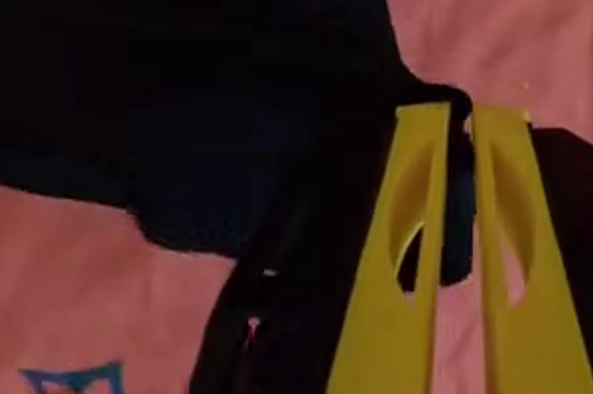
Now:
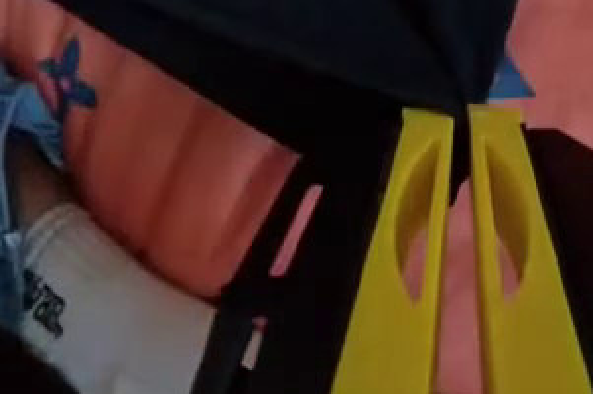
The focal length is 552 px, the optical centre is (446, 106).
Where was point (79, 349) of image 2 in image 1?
out of view
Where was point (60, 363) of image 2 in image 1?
out of view
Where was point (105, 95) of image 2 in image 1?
out of view
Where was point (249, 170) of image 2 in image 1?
out of view
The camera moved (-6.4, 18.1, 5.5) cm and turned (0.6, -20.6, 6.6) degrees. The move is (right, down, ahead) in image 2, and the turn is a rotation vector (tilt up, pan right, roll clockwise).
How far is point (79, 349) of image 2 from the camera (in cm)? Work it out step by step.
Match in image 1: out of view, so can't triangulate
Estimated depth ~ 20.8 cm
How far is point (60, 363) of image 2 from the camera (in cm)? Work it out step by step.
Match in image 1: out of view, so can't triangulate
Estimated depth ~ 20.6 cm
